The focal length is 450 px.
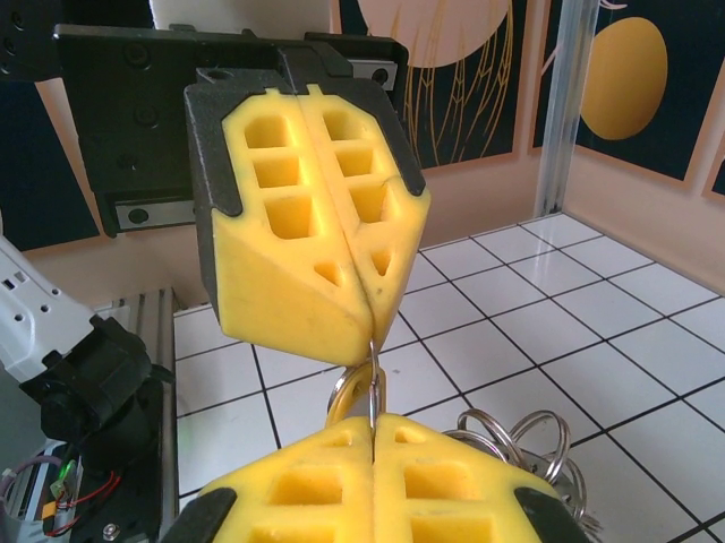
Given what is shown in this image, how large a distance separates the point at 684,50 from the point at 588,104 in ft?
0.568

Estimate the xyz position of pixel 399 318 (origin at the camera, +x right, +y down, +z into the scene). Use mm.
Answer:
(50, 57, 609)

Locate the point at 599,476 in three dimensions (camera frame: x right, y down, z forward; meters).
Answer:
(0.212, 0.179, 0.396)

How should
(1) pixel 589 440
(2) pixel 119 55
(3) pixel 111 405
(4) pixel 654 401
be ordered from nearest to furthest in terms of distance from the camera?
(2) pixel 119 55
(3) pixel 111 405
(1) pixel 589 440
(4) pixel 654 401

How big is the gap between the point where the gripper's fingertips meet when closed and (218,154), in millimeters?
68

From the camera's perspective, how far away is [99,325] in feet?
1.253

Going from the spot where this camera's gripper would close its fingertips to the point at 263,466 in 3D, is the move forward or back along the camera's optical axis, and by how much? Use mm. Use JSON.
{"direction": "back", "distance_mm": 23}

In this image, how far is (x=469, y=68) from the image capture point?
28.38 inches

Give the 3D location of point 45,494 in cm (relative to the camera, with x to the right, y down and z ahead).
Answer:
(-30.1, 20.8, 42.1)

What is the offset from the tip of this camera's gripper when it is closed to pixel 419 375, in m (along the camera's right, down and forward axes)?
(0.064, 0.080, 0.425)

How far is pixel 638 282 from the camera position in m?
0.637

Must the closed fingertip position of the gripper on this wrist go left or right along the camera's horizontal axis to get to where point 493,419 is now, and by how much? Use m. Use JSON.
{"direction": "right", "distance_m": 0.126}

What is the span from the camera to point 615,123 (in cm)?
73.0

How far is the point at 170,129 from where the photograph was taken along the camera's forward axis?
12.3 cm

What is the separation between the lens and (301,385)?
518 millimetres

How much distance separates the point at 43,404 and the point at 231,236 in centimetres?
37.0

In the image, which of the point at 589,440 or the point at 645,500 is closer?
the point at 645,500

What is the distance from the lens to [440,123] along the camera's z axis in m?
0.749

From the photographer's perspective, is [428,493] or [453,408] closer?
[428,493]

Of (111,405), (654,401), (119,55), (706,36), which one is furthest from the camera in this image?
(706,36)

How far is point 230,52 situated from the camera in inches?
4.58

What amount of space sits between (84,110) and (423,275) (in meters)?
0.608

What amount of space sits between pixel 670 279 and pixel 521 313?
23.6 centimetres

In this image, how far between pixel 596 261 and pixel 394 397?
0.413m

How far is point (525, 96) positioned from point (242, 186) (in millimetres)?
810

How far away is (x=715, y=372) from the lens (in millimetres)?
486

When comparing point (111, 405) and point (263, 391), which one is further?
point (263, 391)
